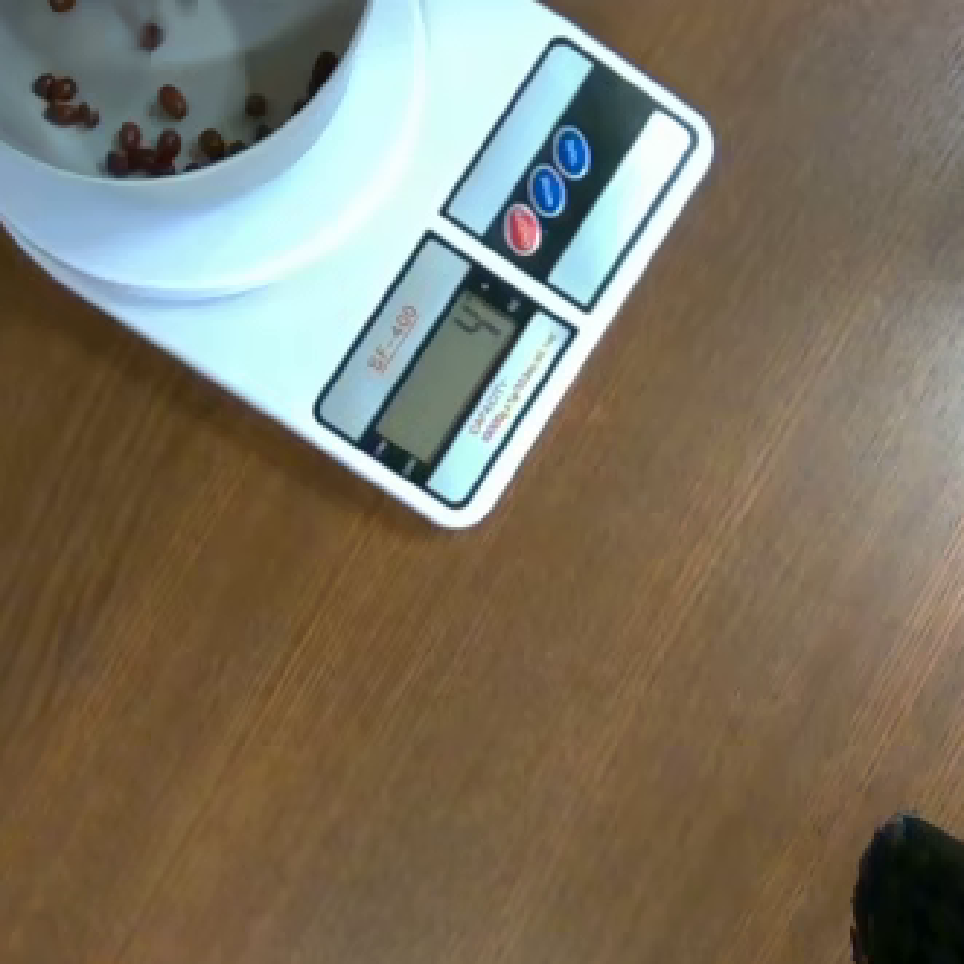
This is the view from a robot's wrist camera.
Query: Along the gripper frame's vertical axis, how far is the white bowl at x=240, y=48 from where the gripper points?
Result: 7.7 centimeters up
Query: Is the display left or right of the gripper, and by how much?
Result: 1.1 centimeters to the right
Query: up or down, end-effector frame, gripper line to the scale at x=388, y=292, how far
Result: 0.9 centimeters up
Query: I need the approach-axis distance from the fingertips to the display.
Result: 21.5 centimeters
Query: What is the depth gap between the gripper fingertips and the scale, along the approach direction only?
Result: 22.1 centimeters
